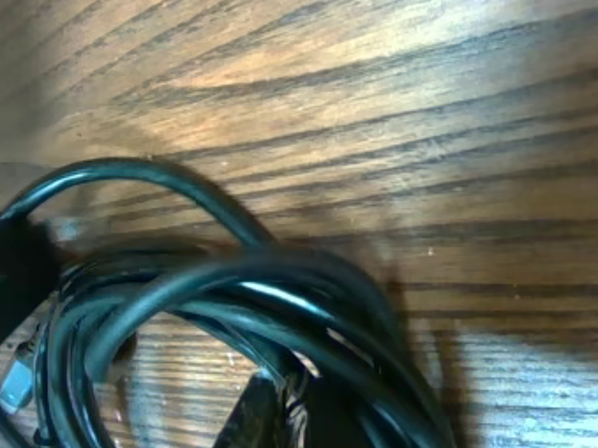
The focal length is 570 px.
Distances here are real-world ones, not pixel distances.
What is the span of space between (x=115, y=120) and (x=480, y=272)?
0.089m

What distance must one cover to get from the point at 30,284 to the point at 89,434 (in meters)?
0.049

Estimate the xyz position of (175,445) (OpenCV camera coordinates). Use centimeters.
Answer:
(-3.3, 5.9, 15.7)

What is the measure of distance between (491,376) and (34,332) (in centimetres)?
13.3

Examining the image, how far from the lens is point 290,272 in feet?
0.365

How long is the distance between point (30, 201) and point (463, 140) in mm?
114

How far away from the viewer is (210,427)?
0.147 m

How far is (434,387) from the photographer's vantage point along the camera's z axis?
4.35 inches

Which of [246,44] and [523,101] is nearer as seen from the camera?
[523,101]

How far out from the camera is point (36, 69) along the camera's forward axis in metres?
0.143

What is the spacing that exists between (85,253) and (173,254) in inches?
1.31

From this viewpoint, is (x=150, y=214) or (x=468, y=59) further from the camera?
(x=150, y=214)

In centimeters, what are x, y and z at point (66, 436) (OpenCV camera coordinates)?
(-6.3, 5.7, 15.8)

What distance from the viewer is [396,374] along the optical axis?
10.5 cm

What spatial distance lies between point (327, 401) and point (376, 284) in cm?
3.3

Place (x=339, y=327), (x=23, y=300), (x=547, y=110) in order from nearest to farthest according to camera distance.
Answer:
(x=547, y=110)
(x=339, y=327)
(x=23, y=300)

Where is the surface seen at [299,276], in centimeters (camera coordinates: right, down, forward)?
(0.0, 1.0, 11.1)

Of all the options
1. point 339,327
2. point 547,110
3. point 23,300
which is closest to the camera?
point 547,110

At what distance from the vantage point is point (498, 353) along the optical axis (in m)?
0.102

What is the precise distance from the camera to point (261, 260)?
0.113m

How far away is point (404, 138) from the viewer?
0.324 ft

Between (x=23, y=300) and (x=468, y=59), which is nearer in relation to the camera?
(x=468, y=59)

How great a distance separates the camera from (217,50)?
0.113 meters
